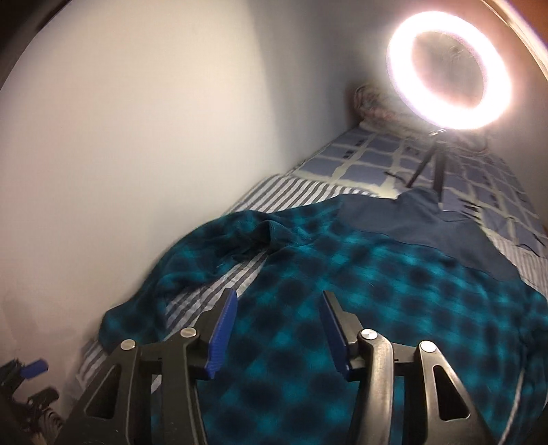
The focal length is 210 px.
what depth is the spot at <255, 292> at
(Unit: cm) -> 30.7 cm
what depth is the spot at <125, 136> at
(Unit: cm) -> 29.0 cm
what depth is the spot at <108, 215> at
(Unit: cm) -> 30.9 cm
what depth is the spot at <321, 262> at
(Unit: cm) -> 32.0 cm
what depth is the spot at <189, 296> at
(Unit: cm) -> 32.5 cm
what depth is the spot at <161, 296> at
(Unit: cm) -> 30.3 cm
